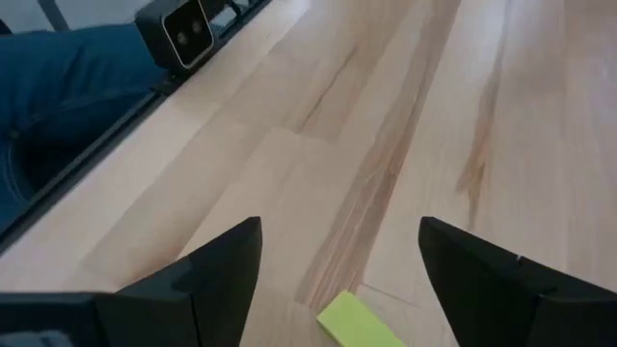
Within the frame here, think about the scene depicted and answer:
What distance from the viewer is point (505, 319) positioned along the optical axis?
0.066 metres

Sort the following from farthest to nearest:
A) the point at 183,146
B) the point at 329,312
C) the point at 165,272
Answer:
1. the point at 183,146
2. the point at 329,312
3. the point at 165,272

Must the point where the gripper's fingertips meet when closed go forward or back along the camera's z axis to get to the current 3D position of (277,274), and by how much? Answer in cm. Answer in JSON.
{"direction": "forward", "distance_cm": 5.1}

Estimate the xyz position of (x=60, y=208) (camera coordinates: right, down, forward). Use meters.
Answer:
(-0.152, 0.020, 0.188)

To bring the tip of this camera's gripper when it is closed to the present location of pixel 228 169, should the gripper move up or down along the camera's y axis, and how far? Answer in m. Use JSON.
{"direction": "up", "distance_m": 0.023}

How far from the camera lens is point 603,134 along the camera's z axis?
0.205 metres

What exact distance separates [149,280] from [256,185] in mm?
130

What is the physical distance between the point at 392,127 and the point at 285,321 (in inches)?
5.55

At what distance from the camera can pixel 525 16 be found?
292 millimetres

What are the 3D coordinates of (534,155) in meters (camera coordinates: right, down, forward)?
(0.143, -0.013, 0.197)

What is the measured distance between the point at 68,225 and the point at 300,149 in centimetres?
14.5

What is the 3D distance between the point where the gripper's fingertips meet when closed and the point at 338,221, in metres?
0.068

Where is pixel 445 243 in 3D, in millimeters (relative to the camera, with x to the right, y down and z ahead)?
(39, 19, 89)

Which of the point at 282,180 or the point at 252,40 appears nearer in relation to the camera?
the point at 282,180

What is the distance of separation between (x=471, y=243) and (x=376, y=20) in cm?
27.4

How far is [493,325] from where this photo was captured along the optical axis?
0.230 ft

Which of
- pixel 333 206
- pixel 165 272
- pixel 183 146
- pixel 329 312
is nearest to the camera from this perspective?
pixel 165 272

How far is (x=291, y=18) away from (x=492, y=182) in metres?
0.236

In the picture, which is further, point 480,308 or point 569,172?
point 569,172

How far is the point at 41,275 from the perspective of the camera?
16.5 centimetres

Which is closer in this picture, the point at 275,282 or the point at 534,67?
the point at 275,282

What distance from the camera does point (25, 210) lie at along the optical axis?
7.38 inches

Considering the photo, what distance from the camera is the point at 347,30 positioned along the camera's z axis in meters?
0.290

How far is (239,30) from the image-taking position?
298 mm

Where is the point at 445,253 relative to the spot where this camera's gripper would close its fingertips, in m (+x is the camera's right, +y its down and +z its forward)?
(0.028, 0.004, -0.021)

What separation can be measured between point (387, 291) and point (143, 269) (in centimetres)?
12.7

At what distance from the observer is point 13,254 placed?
17.2cm
